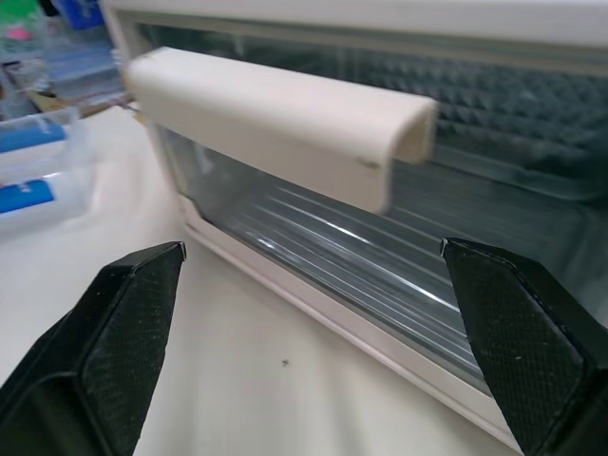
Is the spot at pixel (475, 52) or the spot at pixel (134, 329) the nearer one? spot at pixel (134, 329)
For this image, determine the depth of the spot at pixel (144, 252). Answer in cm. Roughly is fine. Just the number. 9
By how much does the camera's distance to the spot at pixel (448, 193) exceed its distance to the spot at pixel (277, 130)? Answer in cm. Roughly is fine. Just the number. 17
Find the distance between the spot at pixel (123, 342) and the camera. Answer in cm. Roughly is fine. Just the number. 7
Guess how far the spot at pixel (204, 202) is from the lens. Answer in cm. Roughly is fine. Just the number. 28
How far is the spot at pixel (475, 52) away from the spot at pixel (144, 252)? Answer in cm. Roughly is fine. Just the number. 10
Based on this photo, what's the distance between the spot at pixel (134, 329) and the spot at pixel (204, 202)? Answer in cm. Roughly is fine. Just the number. 22
